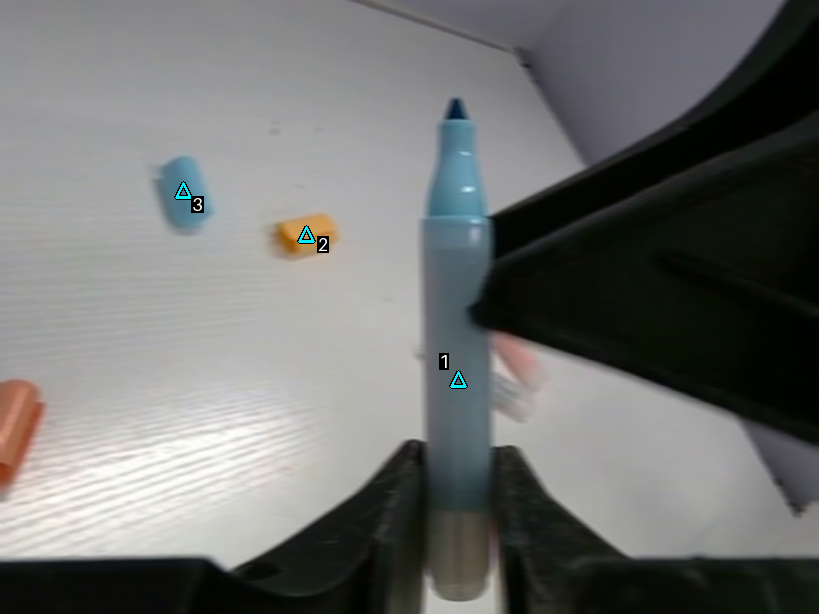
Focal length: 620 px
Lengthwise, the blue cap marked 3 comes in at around 4 centimetres.
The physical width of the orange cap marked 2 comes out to 3 centimetres.
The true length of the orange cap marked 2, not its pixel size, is 4 centimetres.
